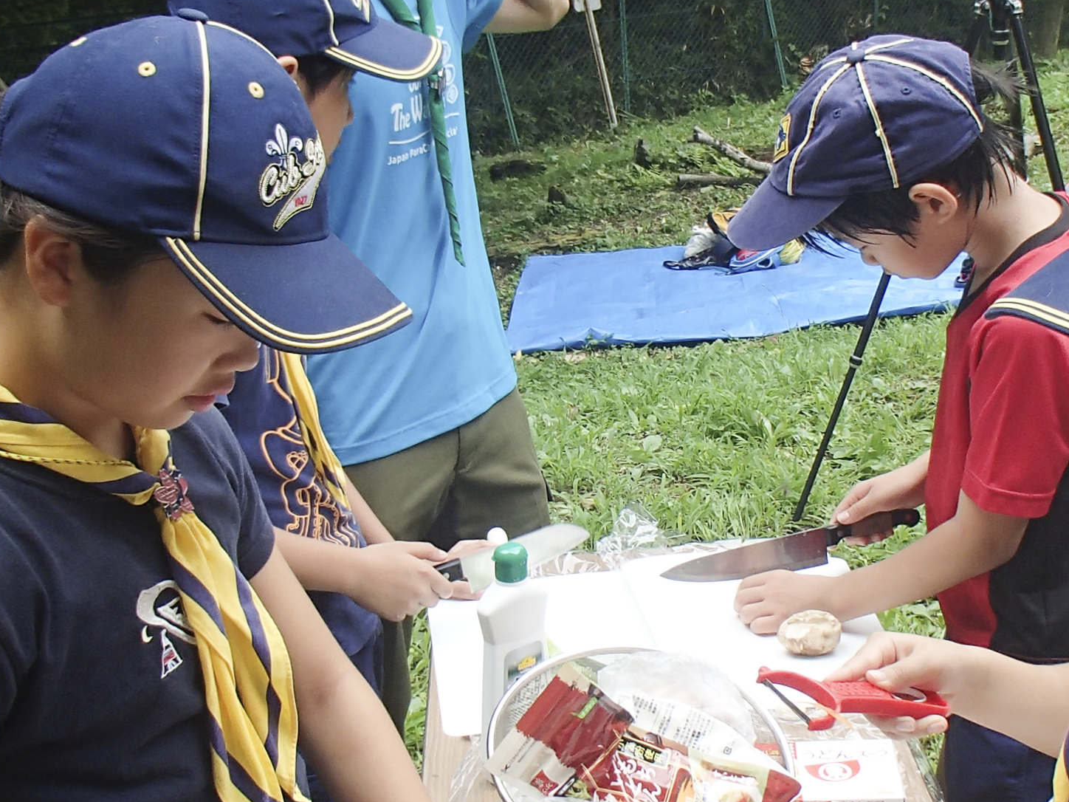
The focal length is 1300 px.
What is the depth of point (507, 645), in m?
2.07
